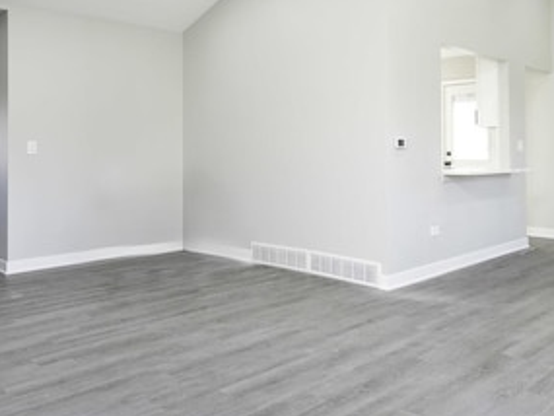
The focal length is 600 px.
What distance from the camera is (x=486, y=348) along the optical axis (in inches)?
141

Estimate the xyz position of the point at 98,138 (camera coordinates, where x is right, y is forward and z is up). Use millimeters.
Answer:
(-1867, 6480, 750)

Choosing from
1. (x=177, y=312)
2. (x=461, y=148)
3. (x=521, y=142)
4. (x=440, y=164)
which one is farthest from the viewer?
(x=461, y=148)

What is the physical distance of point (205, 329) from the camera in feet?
13.4

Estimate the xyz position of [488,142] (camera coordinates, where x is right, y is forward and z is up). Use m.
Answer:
(2.38, 6.57, 0.74)

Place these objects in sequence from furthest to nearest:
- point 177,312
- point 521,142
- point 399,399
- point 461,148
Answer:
point 461,148 → point 521,142 → point 177,312 → point 399,399

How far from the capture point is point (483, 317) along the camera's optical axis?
13.8 ft

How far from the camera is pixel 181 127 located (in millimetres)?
7054

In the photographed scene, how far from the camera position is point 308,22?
5.47m

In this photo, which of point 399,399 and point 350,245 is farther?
point 350,245

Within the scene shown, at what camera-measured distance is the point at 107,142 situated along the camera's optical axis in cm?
655

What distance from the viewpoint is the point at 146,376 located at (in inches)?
131

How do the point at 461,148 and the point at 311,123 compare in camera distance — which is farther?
the point at 461,148

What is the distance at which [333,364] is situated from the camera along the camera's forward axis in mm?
3405

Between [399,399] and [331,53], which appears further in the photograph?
[331,53]

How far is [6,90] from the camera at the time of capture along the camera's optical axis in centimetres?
590

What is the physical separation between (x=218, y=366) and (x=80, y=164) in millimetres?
3658

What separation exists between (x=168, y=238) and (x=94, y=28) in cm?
245

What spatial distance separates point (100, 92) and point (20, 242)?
169cm

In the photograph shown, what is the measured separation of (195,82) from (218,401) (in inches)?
179

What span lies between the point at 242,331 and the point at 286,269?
1.85 meters

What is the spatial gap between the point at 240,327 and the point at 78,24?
389 cm

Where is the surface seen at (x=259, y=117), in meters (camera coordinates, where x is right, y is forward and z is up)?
(-0.17, 6.02, 0.92)
